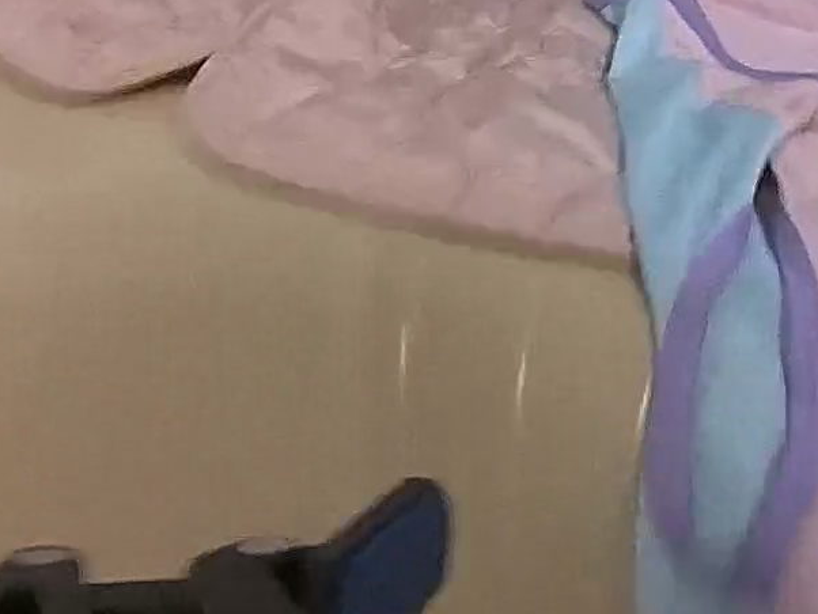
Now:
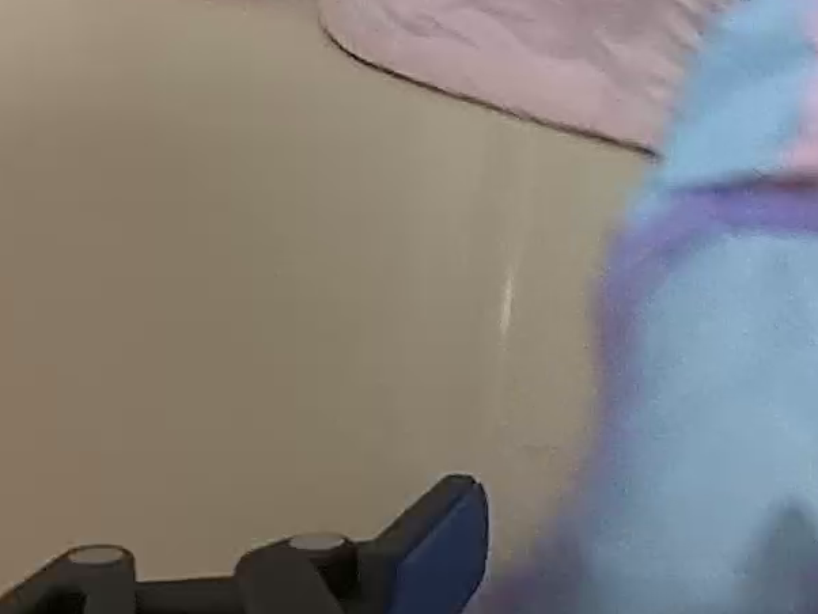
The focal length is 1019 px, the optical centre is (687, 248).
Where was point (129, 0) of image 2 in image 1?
[4, 113]
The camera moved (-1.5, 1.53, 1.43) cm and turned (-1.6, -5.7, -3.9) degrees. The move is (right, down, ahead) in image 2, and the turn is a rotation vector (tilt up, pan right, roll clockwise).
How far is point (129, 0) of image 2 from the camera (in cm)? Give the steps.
Same point in image 1: (4, 113)
Lens distortion: too large to triangulate
Estimated depth ≈ 33.5 cm
